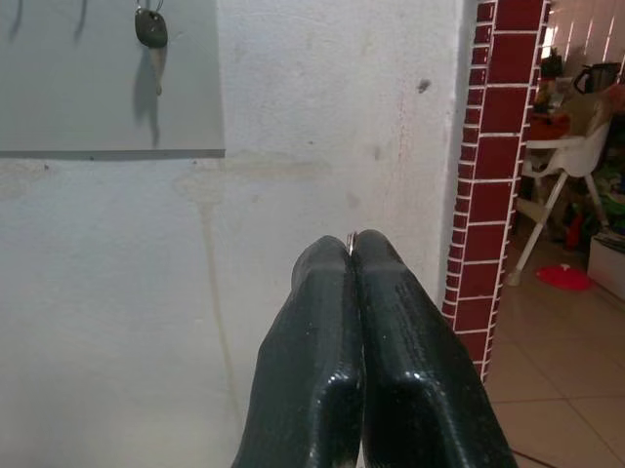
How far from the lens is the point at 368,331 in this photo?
65 millimetres

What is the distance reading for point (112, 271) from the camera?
1.640ft

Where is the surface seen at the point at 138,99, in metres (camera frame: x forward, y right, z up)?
(0.431, -0.189, 0.141)

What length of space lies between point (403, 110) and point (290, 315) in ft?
1.423

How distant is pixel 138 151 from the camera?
1.481 ft

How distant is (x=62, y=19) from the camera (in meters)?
0.404

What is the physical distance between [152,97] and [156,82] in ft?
0.053

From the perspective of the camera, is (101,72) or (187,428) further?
(187,428)

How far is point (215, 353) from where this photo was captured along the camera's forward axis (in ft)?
1.784

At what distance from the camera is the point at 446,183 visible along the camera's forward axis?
0.487m

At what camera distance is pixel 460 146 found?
0.472 m

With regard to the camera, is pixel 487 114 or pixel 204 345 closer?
pixel 487 114

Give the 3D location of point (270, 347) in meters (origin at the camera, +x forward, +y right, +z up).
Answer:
(0.063, -0.007, -0.019)

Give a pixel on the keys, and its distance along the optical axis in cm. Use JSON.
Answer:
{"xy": [151, 28], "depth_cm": 39.2}

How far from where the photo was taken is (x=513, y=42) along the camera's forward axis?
15.92 inches

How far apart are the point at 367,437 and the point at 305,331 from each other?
20 mm

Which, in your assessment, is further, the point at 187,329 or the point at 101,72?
the point at 187,329

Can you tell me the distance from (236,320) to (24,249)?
0.273m
